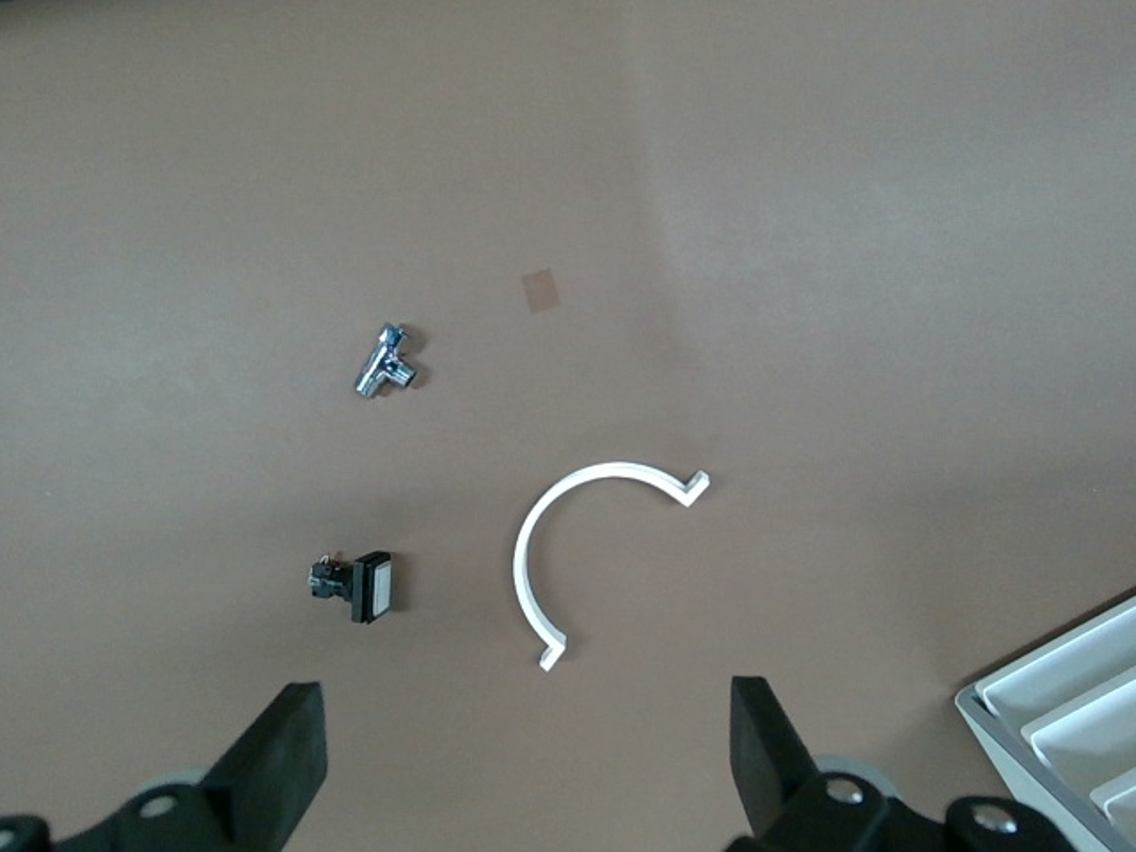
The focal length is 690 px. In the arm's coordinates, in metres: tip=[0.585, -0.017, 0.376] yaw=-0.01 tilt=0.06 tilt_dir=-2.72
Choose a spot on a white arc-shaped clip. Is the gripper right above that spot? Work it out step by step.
White arc-shaped clip: at (684, 492)
Going straight down, the gripper lands at: (586, 459)
Error right in the picture: about 0.074 m
Error up in the picture: about -0.024 m
Picture right, in the arm's axes = (cos(yaw), sin(yaw)) = (cos(-0.01), sin(-0.01)) = (1.000, -0.010)
Picture up, in the arm's axes = (-sin(yaw), cos(yaw)) = (0.010, 1.000)
Move = error right * picture right + error up * picture up = 0.074 * (1.000, -0.010) + (-0.024) * (0.010, 1.000) = (0.074, -0.025) m
Goal = tip + move = (0.585, -0.017) + (0.074, -0.025) = (0.659, -0.042) m
Distance to move = sqrt(0.074^2 + (-0.025)^2) = 0.078 m
Lined up (within 0.02 m)? 0.078 >= 0.02, so no
